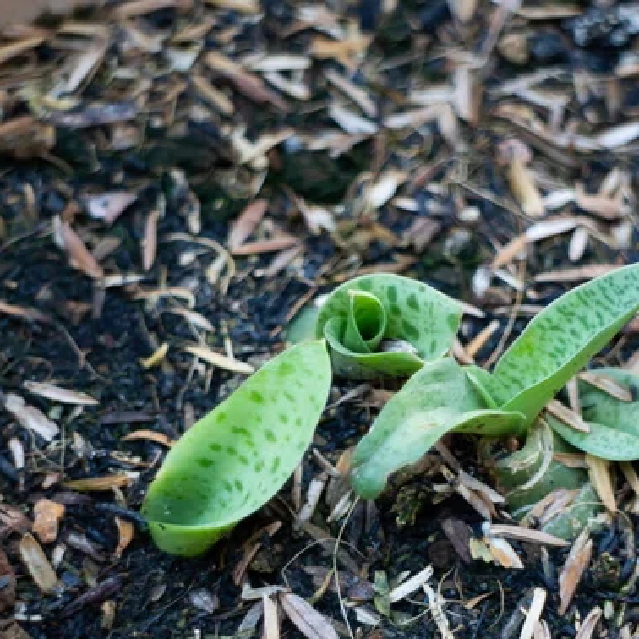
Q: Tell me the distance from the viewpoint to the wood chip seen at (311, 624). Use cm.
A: Close to 19.2 cm.
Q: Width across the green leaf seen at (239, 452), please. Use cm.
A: Around 1.2 cm across.
